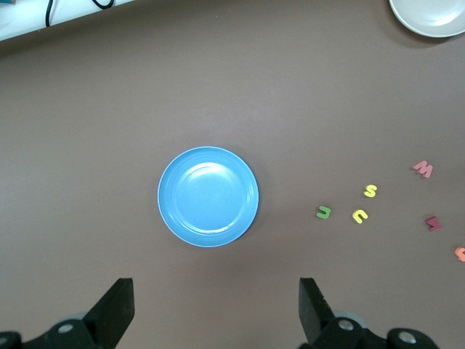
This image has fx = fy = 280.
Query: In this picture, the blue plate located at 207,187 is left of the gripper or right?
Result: left
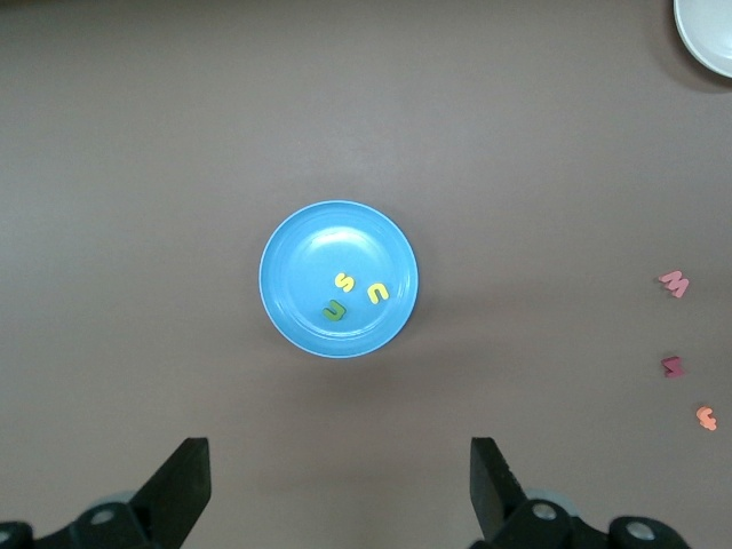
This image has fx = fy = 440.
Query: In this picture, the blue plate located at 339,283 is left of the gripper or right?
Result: left
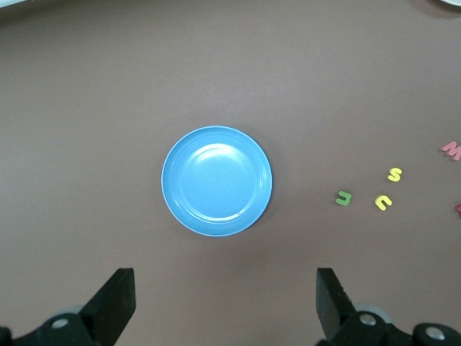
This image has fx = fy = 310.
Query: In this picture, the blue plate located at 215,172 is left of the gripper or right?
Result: left
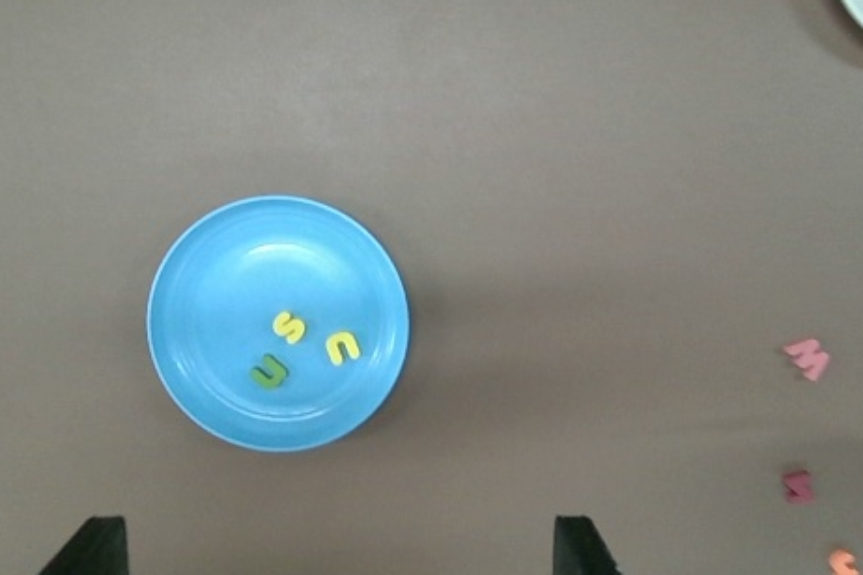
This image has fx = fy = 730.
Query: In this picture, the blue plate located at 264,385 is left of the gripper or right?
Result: left
